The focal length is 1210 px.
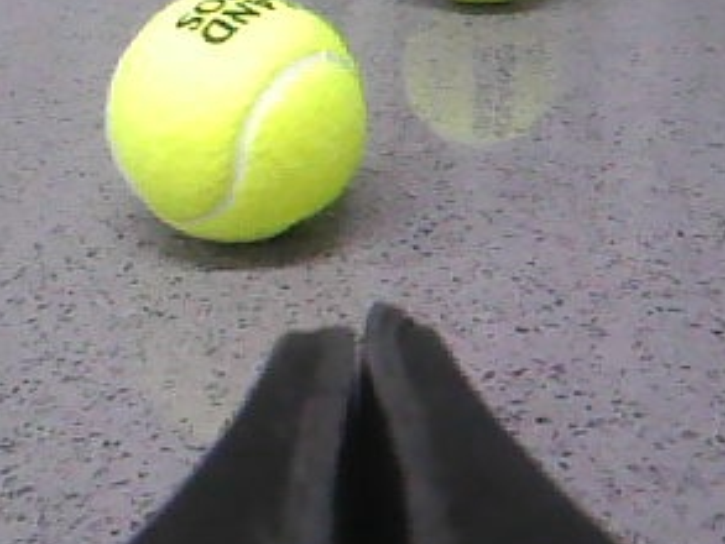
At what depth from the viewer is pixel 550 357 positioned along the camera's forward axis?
0.922ft

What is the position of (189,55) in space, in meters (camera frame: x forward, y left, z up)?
(0.295, 0.043, 0.053)

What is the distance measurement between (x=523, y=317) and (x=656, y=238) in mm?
55

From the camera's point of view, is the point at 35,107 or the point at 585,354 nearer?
the point at 585,354

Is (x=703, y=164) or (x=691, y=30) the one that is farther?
(x=691, y=30)

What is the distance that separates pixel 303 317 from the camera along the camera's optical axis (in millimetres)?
299

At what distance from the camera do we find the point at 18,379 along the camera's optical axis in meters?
0.280

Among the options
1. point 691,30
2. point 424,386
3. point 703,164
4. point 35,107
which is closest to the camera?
point 424,386

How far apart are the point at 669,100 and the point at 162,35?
191 mm

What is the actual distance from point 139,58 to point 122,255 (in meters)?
0.056

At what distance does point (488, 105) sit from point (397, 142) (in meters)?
0.043

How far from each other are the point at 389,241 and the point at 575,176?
0.067 m

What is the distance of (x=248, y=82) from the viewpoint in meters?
0.293

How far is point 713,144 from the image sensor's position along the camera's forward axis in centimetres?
37.9

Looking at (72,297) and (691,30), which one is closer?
(72,297)

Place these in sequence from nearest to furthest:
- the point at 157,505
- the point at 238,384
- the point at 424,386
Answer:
the point at 424,386
the point at 157,505
the point at 238,384

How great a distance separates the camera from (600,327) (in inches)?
11.48

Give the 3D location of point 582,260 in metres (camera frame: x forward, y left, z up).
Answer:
(0.318, -0.057, 0.003)

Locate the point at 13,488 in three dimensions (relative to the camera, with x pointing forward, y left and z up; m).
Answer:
(0.248, 0.069, -0.042)

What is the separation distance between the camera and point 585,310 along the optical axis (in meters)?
0.298

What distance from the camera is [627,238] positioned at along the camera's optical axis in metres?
0.328

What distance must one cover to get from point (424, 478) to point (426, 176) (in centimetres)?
27.9

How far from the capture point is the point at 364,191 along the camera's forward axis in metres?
0.358
